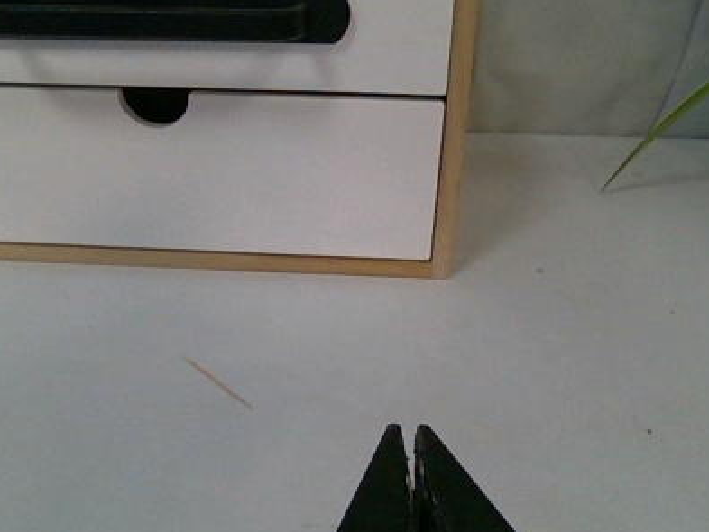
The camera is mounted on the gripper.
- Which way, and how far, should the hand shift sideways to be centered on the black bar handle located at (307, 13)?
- About 2.0cm left.
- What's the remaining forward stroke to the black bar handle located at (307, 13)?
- About 29.5cm.
